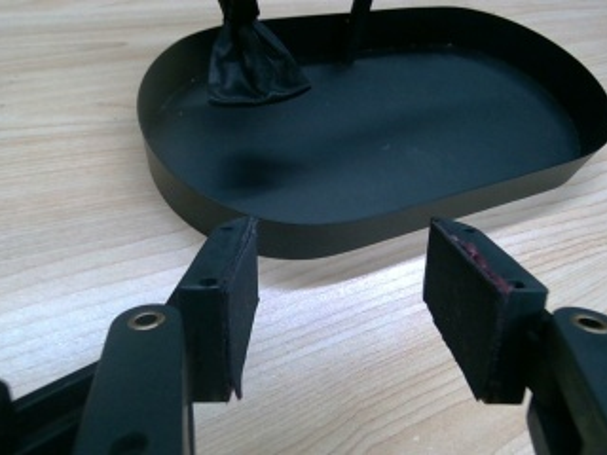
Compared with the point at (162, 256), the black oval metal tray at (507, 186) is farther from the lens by 3.0cm.
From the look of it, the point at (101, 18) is 28.0cm from the camera.
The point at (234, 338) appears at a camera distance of 7.8cm.
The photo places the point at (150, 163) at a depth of 19.8cm.
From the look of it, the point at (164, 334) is 6.4cm from the camera.
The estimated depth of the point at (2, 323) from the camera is 15.8cm.
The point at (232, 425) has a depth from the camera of 15.1cm.
